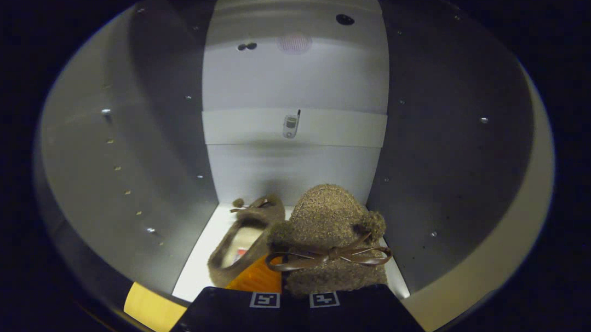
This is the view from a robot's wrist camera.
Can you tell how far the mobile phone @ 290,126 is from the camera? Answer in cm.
31.3 cm
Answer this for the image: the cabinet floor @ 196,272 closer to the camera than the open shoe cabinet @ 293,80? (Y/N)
Y
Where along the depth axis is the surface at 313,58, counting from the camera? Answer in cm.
26.0 cm
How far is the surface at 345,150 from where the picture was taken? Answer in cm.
33.1 cm
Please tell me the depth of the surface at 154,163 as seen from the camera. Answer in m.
0.180 m
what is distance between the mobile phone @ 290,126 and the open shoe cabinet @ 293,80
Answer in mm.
94 mm
